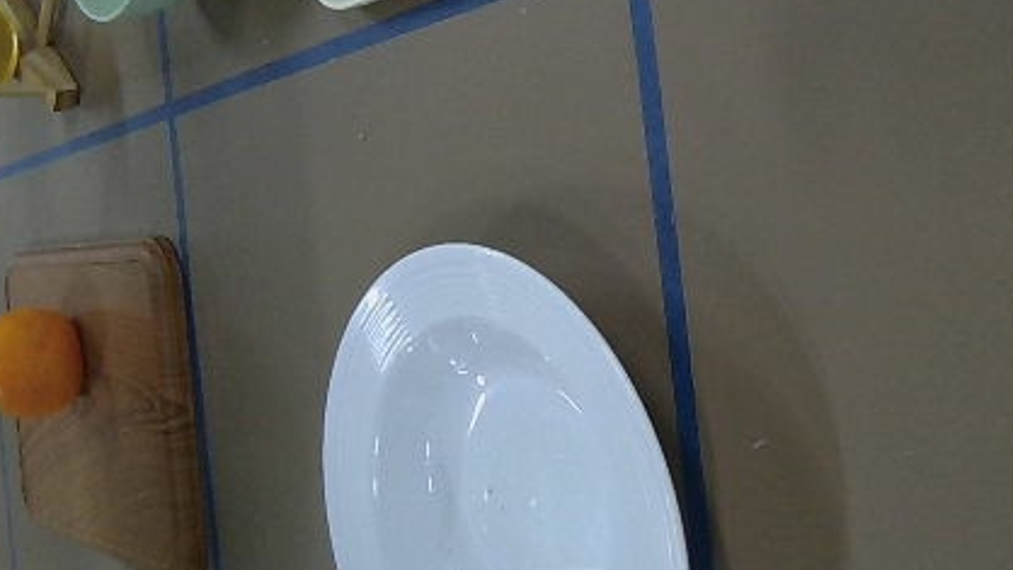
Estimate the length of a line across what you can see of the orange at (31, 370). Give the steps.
True span: about 7.2 cm
Opposite edges: (31, 309), (31, 415)
Span in pixels = 415 - 309 = 106 px
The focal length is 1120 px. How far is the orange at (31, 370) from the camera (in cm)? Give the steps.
Depth = focal length * true span / span in pixels = 1120 * 7.2 / 106 = 76.1 cm
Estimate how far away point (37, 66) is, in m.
0.79
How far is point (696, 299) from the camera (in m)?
0.39
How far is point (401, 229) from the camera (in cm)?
52.0
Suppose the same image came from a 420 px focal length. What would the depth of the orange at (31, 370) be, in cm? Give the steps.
Depth = focal length * true span / span in pixels = 420 * 7.2 / 106 = 28.5 cm
